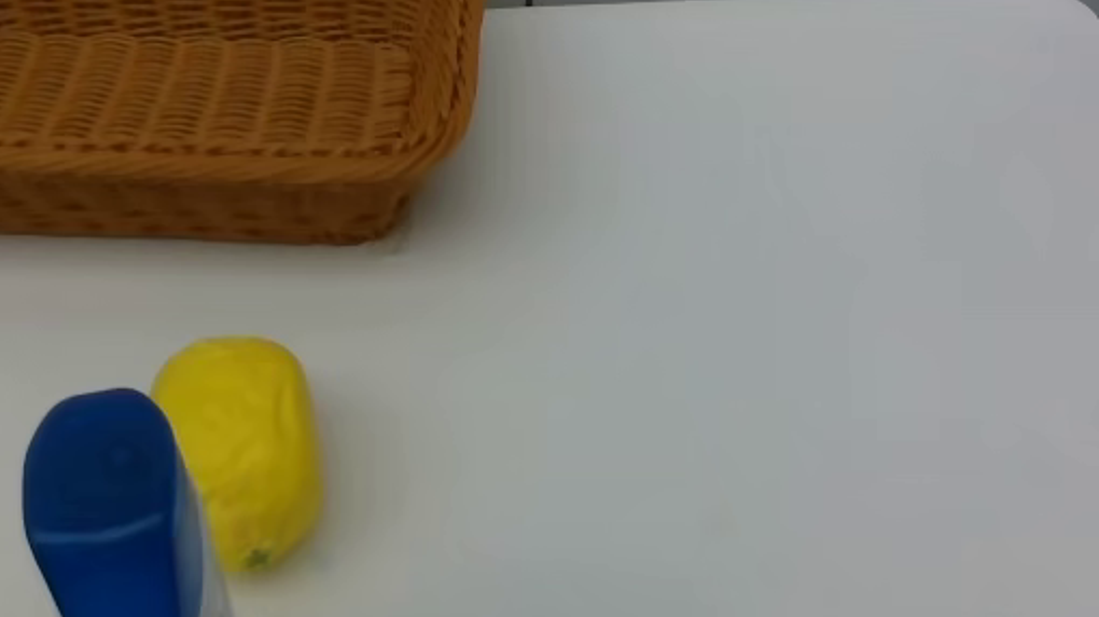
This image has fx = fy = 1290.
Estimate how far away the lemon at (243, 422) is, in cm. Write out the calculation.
Actual size ≈ 7.8 cm
Edge pixels: (209, 339), (296, 548)
Size in pixels = √((296 - 209)² + (548 - 339)²) = 226 px
Distance = focal length × actual size / size in pixels = 1290 × 7.8 / 226 = 44.5 cm
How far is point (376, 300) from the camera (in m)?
0.534
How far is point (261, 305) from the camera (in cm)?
53.5
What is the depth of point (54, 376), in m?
0.514
